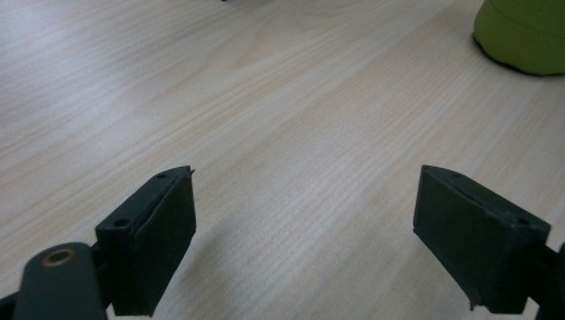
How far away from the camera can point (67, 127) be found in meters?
0.15

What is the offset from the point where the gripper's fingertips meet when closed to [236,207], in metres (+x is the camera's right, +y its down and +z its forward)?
(-0.029, 0.012, 0.009)

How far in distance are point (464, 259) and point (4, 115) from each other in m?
0.21

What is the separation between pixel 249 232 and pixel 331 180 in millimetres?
42

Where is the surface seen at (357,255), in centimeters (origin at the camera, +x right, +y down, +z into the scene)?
(2.9, 3.7, 11.1)

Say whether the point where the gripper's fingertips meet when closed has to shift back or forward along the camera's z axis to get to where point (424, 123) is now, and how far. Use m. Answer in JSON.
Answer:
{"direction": "forward", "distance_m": 0.036}

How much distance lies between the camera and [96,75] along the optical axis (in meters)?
0.17

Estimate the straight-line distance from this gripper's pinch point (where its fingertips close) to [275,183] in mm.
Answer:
20

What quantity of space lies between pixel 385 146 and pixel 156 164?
0.11 meters

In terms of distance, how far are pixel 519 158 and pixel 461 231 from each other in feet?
0.31

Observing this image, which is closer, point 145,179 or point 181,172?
point 181,172

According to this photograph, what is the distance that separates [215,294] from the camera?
0.338 ft

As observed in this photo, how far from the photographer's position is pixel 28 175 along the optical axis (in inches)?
5.11

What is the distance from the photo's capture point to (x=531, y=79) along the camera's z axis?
0.559 feet

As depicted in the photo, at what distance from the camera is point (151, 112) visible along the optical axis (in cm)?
15.2

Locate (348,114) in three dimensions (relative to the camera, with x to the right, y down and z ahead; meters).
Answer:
(0.035, -0.024, 0.153)

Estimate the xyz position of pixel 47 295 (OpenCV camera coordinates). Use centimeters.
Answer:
(-4.0, 2.3, 4.8)

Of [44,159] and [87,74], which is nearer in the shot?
[44,159]

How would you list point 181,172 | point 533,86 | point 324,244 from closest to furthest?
point 181,172 → point 324,244 → point 533,86

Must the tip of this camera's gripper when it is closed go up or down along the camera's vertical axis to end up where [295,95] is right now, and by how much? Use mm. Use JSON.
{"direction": "up", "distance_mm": 44}

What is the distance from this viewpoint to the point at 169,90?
162 mm

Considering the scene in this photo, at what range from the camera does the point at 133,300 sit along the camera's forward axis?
2.55 inches

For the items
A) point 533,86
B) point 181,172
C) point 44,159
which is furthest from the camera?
point 533,86

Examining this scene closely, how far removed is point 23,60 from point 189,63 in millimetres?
102

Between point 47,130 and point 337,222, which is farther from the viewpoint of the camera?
point 47,130

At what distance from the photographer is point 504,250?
6.2 centimetres

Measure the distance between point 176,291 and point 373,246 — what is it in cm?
7.6
